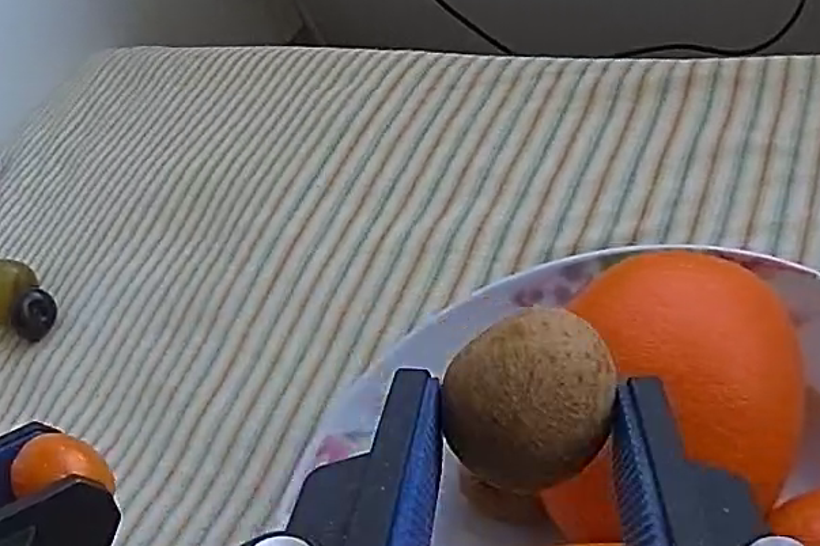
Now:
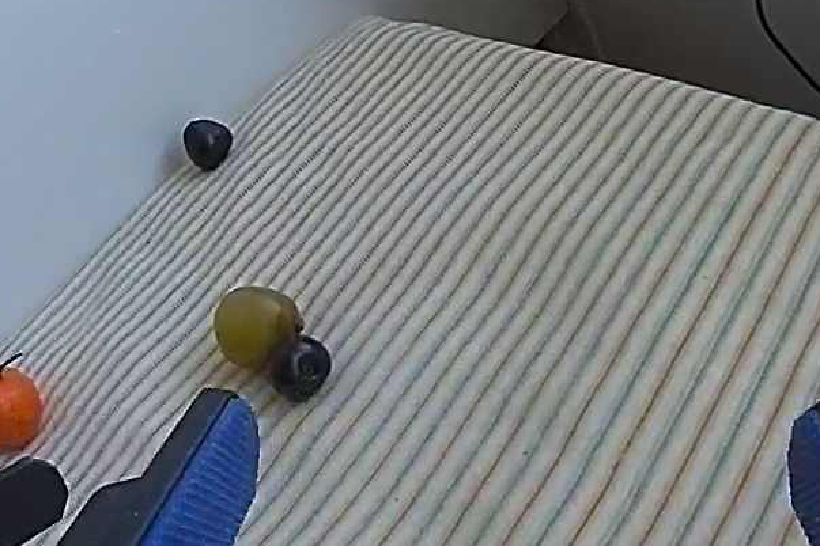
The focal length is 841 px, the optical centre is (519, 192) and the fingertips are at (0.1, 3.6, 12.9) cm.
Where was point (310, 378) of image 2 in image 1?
[39, 320]
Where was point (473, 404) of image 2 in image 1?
[151, 316]
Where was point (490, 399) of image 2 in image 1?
[161, 311]
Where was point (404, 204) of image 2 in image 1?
[116, 183]
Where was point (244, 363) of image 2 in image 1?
out of view
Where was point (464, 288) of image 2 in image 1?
[151, 234]
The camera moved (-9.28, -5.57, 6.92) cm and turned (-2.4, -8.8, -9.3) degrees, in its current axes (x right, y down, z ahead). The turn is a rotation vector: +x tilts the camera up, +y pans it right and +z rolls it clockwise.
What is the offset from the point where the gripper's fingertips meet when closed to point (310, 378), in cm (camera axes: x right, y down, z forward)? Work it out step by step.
Match in image 1: (39, 320)
Lens distortion: significant, but it mostly cancels in the depth
With the camera's turn undone = (39, 320) rotated by (2.4, 8.8, 9.3) degrees = (188, 213)
Disparity in y = 213 - 378 = -165 px
Pixels from centre = 213 - 192 = 21 px
Depth = (focal length * move down - pixels from centre * move ahead) / disparity = (841 * (-5.57) - 21 * 6.92) / (-165) = (-4684.37 - 145.32) / (-165) = -4829.69 / (-165) = 29.3 cm
Right of the camera ~ -7.5 cm
Down from the camera ~ 6.8 cm
Offset = (right, down, depth) - fingertips = (-7.5, 6.8, 29.3) - (0.1, 3.6, 12.9) = (-7.6, 3.2, 16.4) cm
Would closing now pinch that exact spot? no
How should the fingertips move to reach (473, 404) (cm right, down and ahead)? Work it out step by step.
Match in image 1: (151, 316)
Lens distortion: too large to triangulate
Depth ~ 28.0 cm
Right of the camera = (x - centre x) * depth / focal length = (473 - 519) * 28.0 / 841 = -1.5 cm
Down from the camera = (y - centre y) * depth / focal length = (404 - 192) * 28.0 / 841 = 7.1 cm
Offset = (right, down, depth) - fingertips = (-1.5, 7.1, 28.0) - (0.1, 3.6, 12.9) = (-1.6, 3.5, 15.1) cm
Would closing now pinch that exact spot? no
